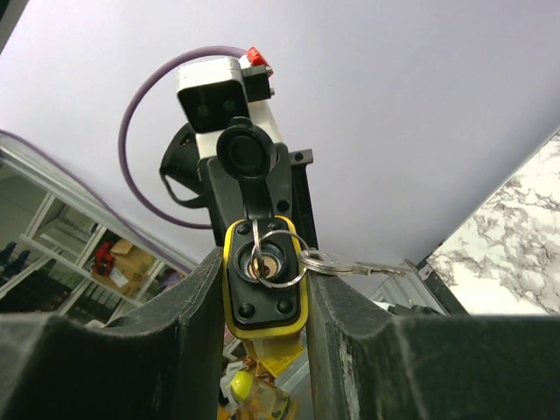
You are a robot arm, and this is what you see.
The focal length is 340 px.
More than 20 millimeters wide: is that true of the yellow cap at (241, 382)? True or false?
True.
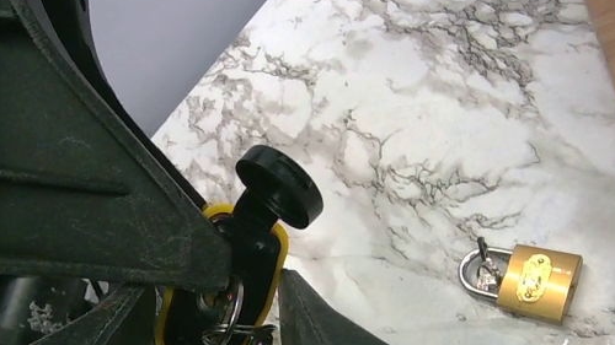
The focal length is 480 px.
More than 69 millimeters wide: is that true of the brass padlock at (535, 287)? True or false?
False.
